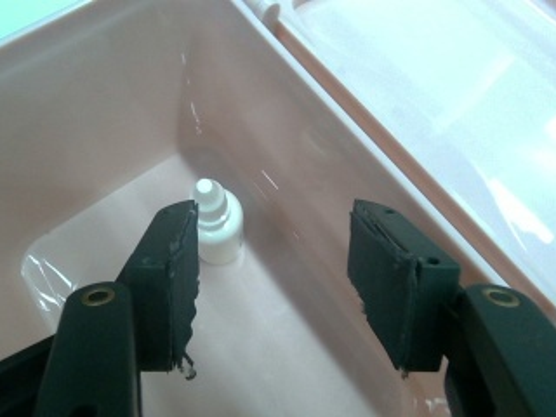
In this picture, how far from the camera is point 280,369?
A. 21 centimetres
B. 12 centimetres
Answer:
A
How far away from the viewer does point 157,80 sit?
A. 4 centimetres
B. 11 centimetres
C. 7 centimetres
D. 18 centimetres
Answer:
D
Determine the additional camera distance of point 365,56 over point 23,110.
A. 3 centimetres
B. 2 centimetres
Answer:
A
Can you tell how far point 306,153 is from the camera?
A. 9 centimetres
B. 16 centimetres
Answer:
B
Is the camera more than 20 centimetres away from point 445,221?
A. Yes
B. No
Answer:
B
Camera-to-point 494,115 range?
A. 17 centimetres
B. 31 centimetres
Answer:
A
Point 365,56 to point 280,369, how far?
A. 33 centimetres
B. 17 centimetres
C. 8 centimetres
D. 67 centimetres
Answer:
B
